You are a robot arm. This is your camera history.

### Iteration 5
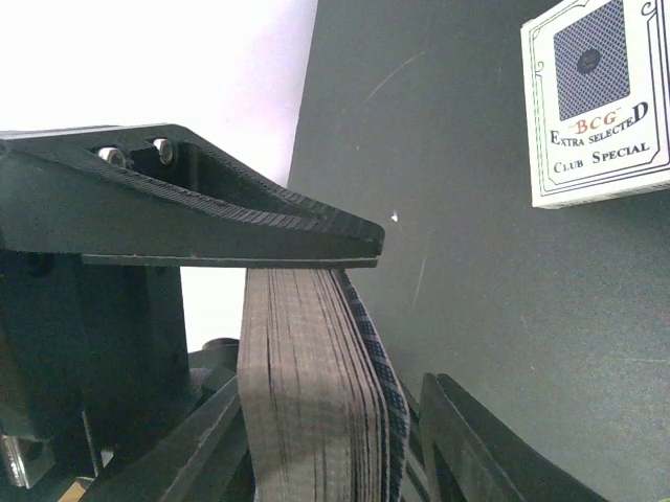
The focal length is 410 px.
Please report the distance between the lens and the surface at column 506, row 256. roughly 23 cm
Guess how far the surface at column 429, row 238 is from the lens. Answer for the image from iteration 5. roughly 29 cm

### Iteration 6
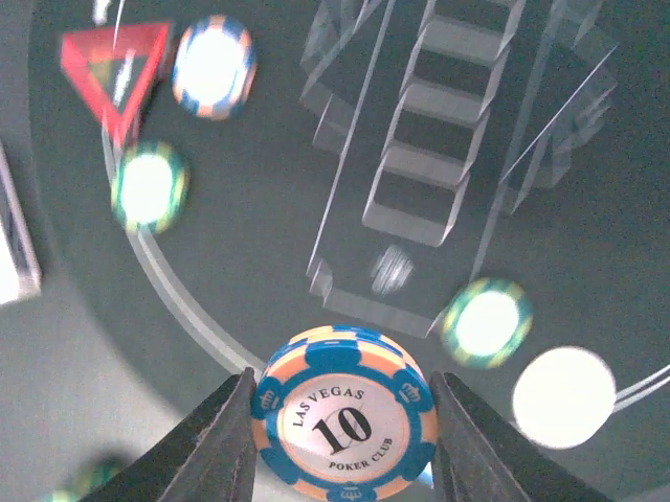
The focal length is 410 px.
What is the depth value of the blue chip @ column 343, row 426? roughly 9 cm

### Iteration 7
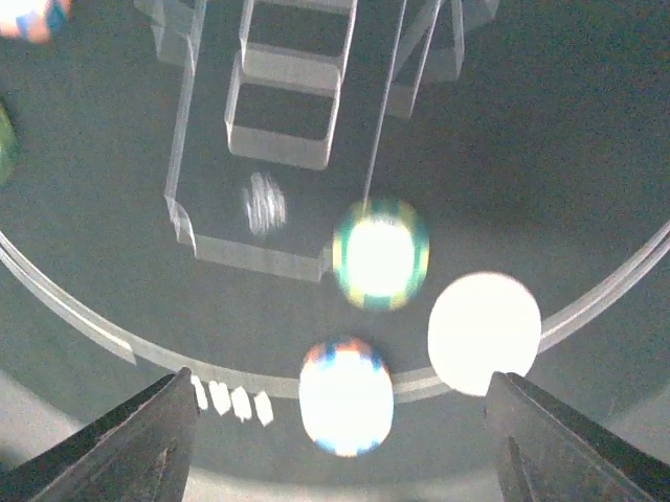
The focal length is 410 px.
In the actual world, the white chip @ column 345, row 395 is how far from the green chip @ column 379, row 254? roughly 6 cm
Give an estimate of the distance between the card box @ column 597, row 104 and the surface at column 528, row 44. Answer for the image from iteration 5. roughly 5 cm

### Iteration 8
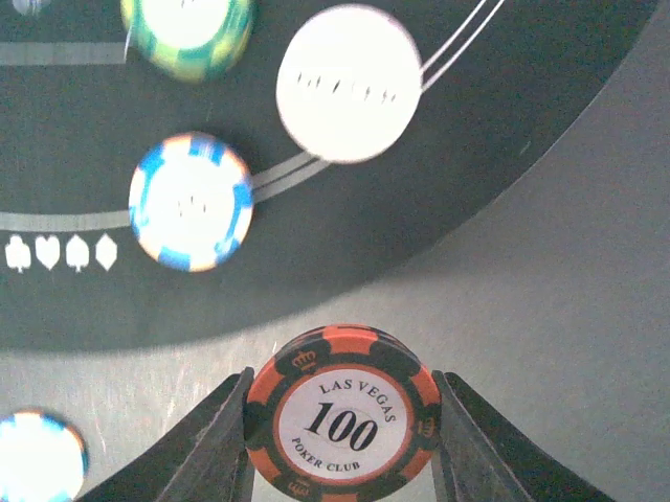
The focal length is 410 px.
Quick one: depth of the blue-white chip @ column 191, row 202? roughly 13 cm

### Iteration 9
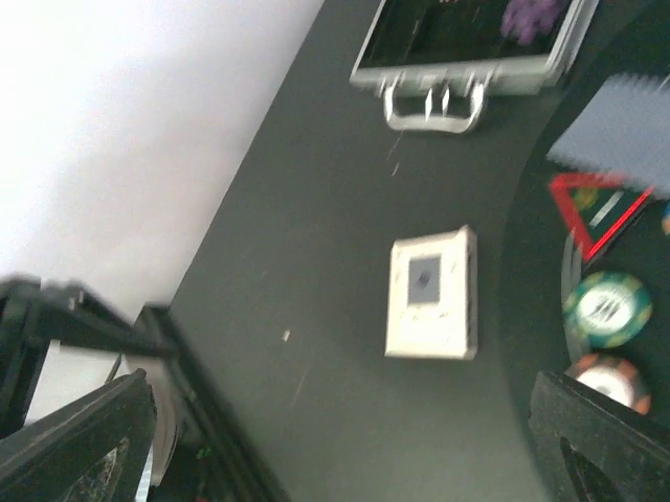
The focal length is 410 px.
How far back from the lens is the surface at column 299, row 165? roughly 50 cm

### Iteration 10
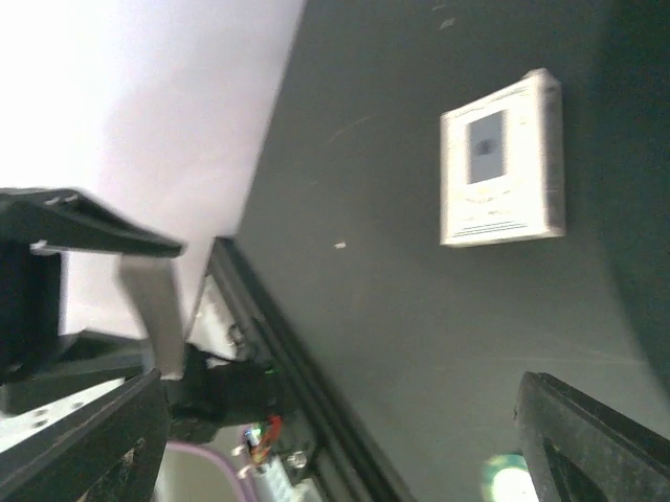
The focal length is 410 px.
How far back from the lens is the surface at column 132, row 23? roughly 49 cm
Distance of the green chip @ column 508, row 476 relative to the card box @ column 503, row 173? roughly 16 cm
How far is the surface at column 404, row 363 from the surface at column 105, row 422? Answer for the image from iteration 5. roughly 24 cm
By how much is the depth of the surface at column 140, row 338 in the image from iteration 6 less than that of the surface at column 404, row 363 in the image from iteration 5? 8 cm
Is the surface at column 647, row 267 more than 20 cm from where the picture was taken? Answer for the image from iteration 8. no
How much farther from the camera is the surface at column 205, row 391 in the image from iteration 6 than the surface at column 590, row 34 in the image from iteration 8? 9 cm
